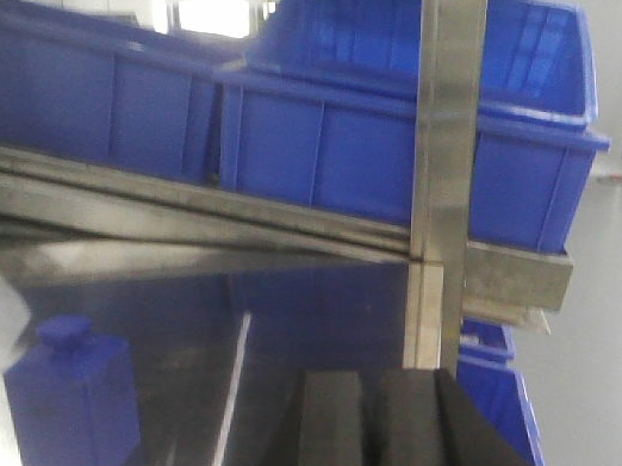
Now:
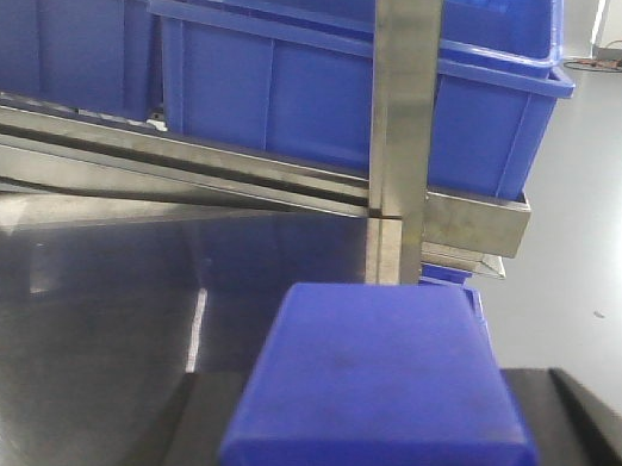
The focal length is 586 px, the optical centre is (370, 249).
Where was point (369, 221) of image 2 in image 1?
[411, 266]
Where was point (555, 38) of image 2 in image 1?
[590, 101]
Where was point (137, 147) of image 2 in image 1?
[192, 201]
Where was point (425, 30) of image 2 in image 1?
[465, 83]
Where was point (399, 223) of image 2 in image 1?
[441, 268]
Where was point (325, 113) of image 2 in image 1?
[370, 171]
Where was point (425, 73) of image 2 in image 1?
[466, 122]
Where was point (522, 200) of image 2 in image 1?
[564, 254]
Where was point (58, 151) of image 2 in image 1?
[121, 204]
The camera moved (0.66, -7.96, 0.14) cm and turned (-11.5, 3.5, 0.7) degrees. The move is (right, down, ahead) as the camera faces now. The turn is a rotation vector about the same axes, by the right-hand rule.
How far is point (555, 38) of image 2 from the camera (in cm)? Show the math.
Same point in image 1: (590, 101)
Lens distortion: small
Without the rotation = (590, 101) rotated by (11.5, -3.5, -0.7) degrees = (562, -31)
Parallax in y = -31 - 38 = -69 px
Pixels from centre = -31 - 249 = -280 px
Depth = (focal length × move down - pixels from centre × move ahead) / parallax = (586 × (-7.96) - (-280) × 0.14) / (-69) = (-4664.56 - (-39.2)) / (-69) = -4625.36 / (-69) = 67.0 cm
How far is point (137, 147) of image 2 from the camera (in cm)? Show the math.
Same point in image 1: (192, 201)
Lens distortion: small
Without the rotation = (192, 201) rotated by (11.5, -3.5, -0.7) degrees = (143, 79)
Parallax in y = 79 - 147 = -68 px
Pixels from centre = 79 - 249 = -170 px
Depth = (focal length × move down - pixels from centre × move ahead) / parallax = (586 × (-7.96) - (-170) × 0.14) / (-68) = (-4664.56 - (-23.8)) / (-68) = -4640.76 / (-68) = 68.2 cm
